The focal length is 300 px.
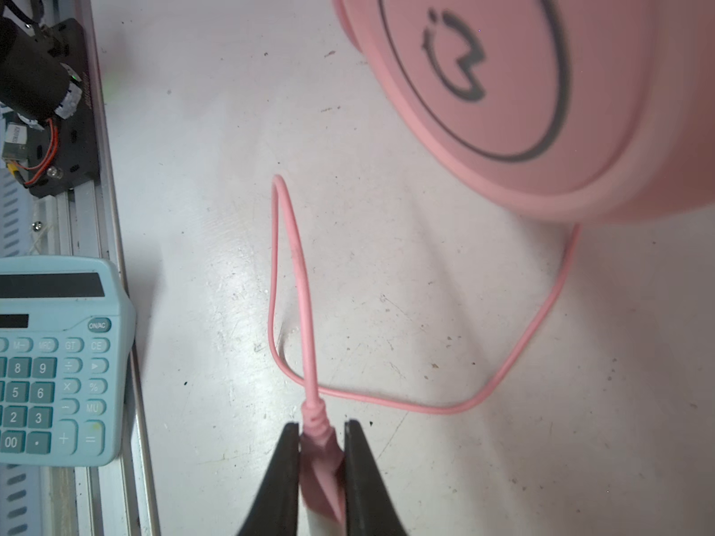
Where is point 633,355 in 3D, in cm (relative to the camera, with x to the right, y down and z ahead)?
(17.1, 5.1, 21.1)

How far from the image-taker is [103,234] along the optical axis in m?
0.26

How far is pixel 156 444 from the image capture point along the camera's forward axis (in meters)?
0.21

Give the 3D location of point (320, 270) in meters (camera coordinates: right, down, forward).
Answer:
(-0.031, 0.002, 0.234)

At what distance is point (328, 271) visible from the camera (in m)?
0.23

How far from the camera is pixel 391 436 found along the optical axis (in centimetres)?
20.6

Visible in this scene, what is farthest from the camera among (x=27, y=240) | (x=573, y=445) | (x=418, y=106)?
(x=27, y=240)

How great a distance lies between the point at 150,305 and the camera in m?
0.24

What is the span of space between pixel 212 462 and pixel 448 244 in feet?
0.75

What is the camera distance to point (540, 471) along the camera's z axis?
0.20 meters

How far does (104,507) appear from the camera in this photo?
0.20 meters

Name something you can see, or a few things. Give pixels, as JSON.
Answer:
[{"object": "pink ear cup", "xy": [515, 93]}, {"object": "pink cable", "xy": [287, 278]}]

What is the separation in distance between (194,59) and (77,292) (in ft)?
0.78

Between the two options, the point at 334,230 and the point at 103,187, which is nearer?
the point at 334,230

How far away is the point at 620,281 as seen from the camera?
0.22 metres

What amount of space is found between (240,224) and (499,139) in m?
0.22

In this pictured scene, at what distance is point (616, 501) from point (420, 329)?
13.8cm
